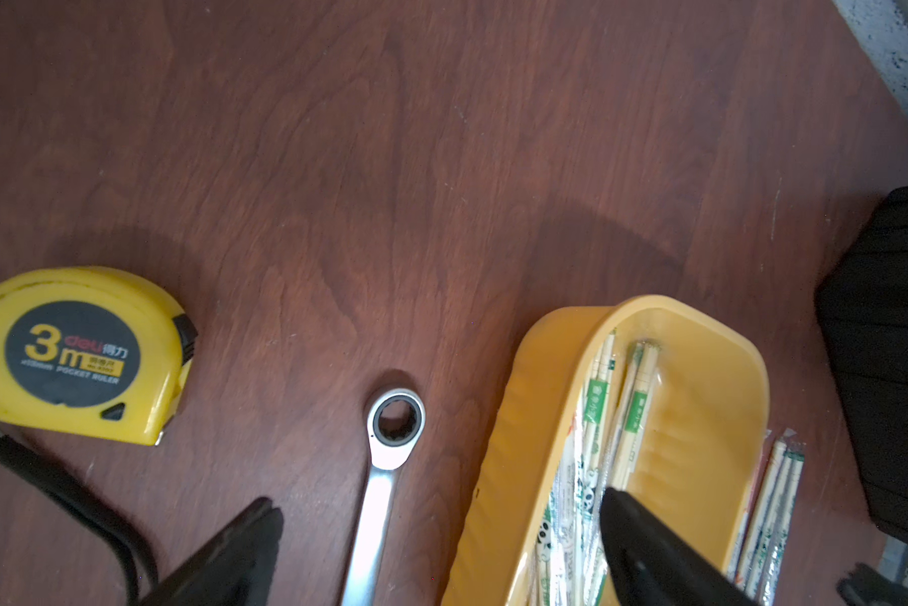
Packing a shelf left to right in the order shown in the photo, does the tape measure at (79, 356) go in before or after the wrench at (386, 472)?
before
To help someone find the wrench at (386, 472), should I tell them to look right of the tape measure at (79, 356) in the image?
yes
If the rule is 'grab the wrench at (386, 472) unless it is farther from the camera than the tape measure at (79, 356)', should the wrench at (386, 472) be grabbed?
no
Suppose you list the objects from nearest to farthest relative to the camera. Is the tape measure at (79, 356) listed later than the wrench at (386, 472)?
no
